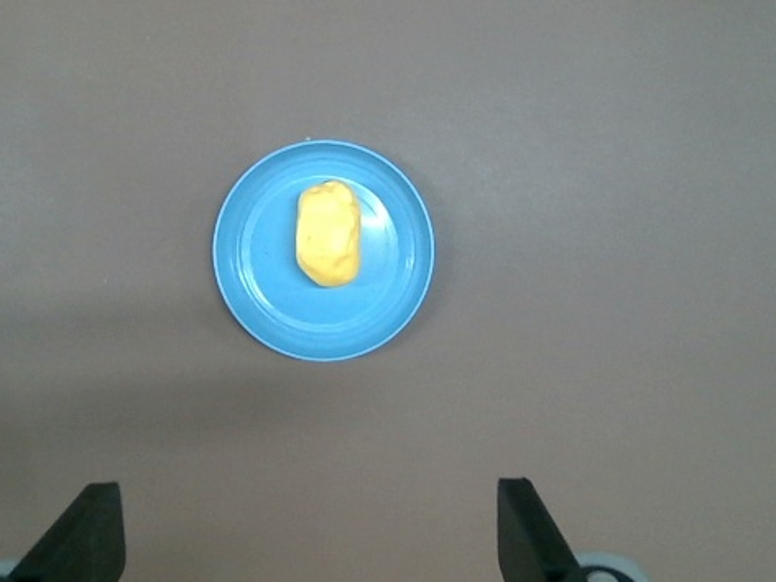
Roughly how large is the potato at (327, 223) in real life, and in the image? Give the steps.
True size ≈ 9.2 cm
Edges: (327, 181), (327, 286)
Apparent size = 286 - 181 = 105 px
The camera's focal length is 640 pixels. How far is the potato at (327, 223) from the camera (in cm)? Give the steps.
Depth = focal length * true size / apparent size = 640 * 9.2 / 105 = 56.1 cm
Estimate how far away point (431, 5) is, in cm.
57.7
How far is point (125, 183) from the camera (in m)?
0.586
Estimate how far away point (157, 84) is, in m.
0.582
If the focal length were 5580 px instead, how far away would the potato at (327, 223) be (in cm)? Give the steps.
Depth = focal length * true size / apparent size = 5580 * 9.2 / 105 = 488.9 cm
